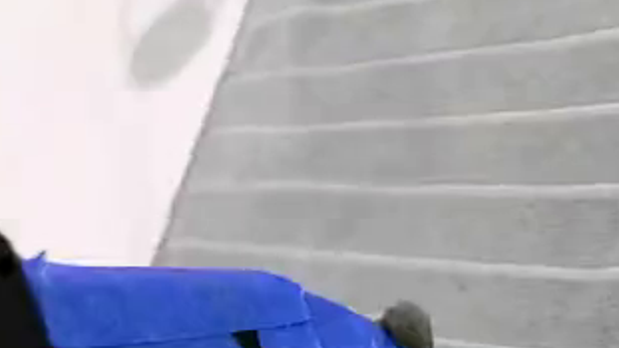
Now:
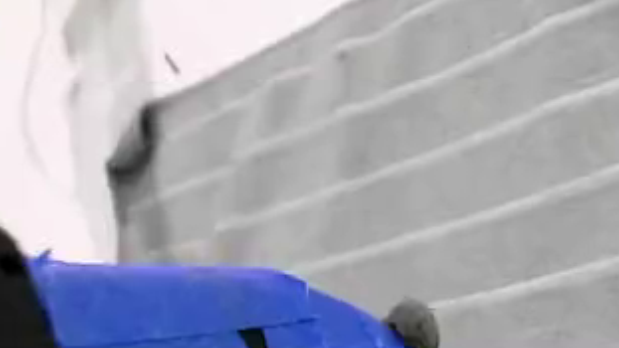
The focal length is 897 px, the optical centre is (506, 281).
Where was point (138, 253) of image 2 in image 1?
out of view
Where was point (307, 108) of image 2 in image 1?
out of view
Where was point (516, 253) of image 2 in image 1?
out of view
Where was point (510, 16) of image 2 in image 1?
out of view
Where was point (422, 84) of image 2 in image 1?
out of view
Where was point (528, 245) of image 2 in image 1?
out of view
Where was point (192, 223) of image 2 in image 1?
out of view
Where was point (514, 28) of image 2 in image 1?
out of view
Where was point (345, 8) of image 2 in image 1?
out of view
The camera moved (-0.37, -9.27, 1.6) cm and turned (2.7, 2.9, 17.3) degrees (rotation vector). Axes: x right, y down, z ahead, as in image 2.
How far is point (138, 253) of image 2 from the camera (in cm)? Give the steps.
In image 1: out of view, so can't triangulate
Estimated depth ≈ 39.9 cm
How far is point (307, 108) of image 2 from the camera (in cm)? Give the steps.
In image 1: out of view, so can't triangulate
Estimated depth ≈ 33.8 cm
